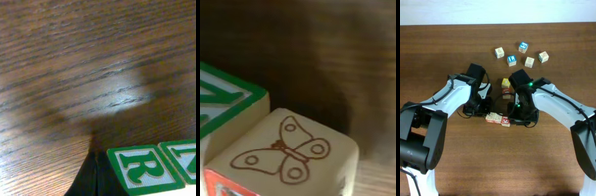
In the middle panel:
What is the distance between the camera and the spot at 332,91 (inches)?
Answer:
4.1 in
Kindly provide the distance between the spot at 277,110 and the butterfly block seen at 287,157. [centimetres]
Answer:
1.9 cm
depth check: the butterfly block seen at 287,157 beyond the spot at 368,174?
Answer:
no
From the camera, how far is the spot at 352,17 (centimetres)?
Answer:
8.9 cm
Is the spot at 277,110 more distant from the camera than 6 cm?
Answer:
yes
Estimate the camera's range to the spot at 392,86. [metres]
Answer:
0.093 m
